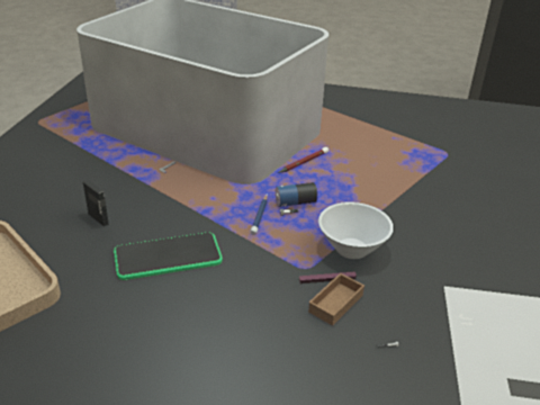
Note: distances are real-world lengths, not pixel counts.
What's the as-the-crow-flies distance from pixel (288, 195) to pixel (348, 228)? 0.110m
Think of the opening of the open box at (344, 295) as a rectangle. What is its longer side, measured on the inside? 0.068m
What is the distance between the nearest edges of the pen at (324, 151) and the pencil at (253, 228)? 0.068m
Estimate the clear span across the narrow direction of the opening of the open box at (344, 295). 0.033m
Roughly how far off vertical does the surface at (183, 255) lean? 90 degrees
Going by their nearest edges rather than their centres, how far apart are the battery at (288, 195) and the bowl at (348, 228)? 0.068m
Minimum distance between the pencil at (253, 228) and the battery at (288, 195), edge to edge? 0.013m
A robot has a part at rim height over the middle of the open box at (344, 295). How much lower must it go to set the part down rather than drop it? 0.016m
